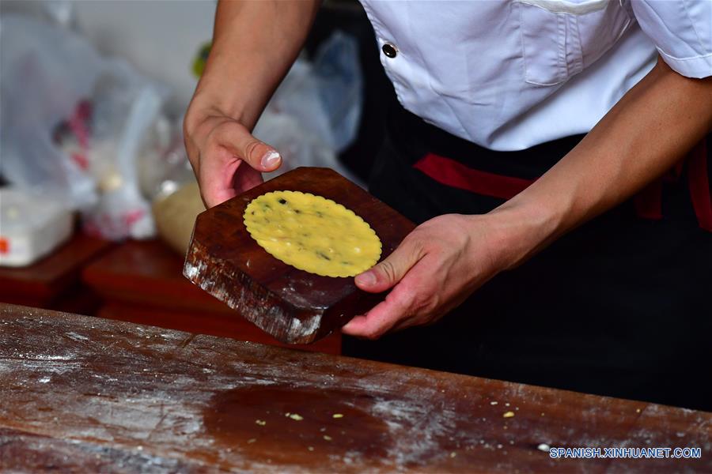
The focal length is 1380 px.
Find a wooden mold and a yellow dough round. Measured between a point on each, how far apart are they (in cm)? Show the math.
Wooden mold: pixel (279, 280), depth ≈ 107.3 cm
Yellow dough round: pixel (312, 234), depth ≈ 114.9 cm
Offset across the image ≈ 4.2 cm
Depth offset = 114.9 − 107.3 = 7.6 cm
Straight-line distance = √(offset across the image² + depth offset²) = √(4.2² + 7.6²) = 8.7 cm
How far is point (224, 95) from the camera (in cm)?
125.3
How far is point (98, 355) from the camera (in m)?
1.081
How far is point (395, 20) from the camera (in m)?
1.168
